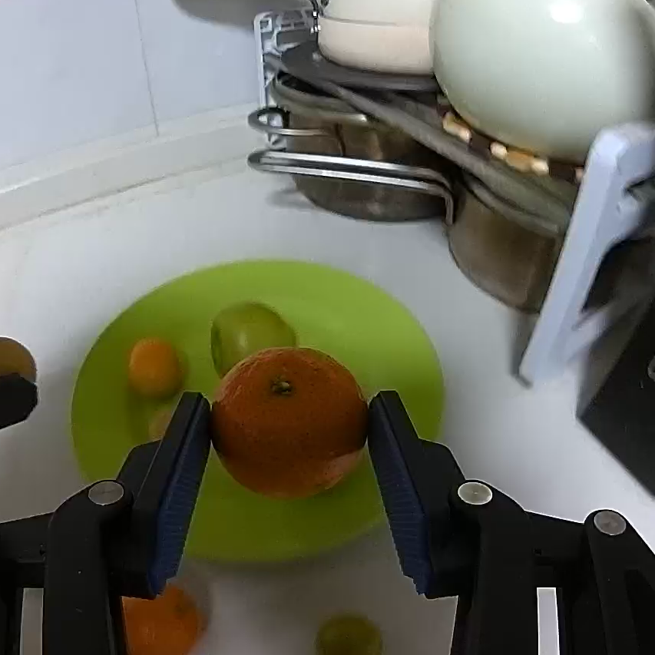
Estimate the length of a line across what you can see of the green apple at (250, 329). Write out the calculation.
Real span ≈ 4.4 cm
Endpoints: (211, 346), (281, 317)
Span in the image = √((281 − 211)² + (346 − 317)²) = 76 px
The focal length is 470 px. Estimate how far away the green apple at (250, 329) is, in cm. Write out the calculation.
Distance from the camera = focal length × real span / span in the image = 470 × 4.4 / 76 = 27.2 cm
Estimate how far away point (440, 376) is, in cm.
26.1
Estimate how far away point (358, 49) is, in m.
0.347
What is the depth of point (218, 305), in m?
0.334
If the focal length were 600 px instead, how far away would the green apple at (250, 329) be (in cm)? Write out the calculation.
Distance from the camera = focal length × real span / span in the image = 600 × 4.4 / 76 = 34.7 cm
